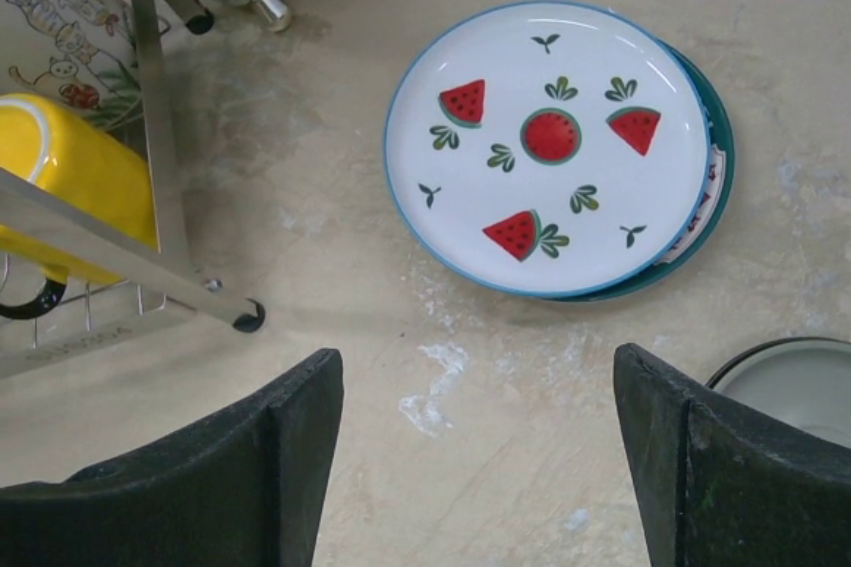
Query: how far do I still have to push forward to be even with the teal plate at (x=721, y=131)
Result: About 22.3 centimeters.
Query: Compute the lateral displacement of the yellow cup at (x=50, y=148) from the center of the fingertips.
Result: Left 21.6 centimeters.
Query: In gripper-forward terms, how far away is the grey plate at (x=841, y=393) from the tips?
Result: About 7.4 centimeters.
Query: How should I move, left or right, to get my gripper in line with the teal plate at (x=721, y=131)?
Result: Right.
Query: Along the approach axis, how far is the yellow cup at (x=50, y=148) ahead of the jaws?
Result: About 15.6 centimeters.
